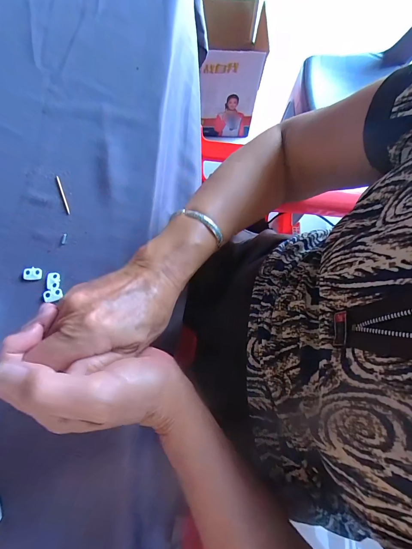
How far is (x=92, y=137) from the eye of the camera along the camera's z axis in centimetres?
36.0

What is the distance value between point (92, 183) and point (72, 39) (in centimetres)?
24.9

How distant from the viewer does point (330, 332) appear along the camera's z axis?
0.695 feet

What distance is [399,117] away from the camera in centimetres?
19.9

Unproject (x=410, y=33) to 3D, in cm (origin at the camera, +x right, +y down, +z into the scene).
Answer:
(49.1, -57.9, 66.3)

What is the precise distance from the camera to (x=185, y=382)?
215mm

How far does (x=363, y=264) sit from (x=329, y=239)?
0.059m

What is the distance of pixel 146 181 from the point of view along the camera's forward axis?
344 millimetres

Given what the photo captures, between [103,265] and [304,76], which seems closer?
[103,265]

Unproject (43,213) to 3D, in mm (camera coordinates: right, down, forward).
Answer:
(-190, -71, 323)

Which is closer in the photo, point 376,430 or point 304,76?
point 376,430

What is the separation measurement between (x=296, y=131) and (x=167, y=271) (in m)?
0.200

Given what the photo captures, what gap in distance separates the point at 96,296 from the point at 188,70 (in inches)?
17.48

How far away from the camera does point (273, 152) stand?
29.7 cm

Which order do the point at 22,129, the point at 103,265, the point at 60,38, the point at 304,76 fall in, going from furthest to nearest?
1. the point at 304,76
2. the point at 60,38
3. the point at 22,129
4. the point at 103,265

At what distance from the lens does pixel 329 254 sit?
9.39 inches

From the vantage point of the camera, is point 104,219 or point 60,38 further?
point 60,38

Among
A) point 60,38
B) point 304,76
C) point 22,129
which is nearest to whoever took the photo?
point 22,129

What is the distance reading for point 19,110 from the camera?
365mm

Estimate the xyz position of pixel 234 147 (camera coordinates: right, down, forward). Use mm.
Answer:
(79, -357, 779)

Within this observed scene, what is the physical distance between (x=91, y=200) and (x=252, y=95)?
2.606 ft

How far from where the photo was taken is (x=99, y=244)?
0.318 m

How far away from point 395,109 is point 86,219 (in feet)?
1.019
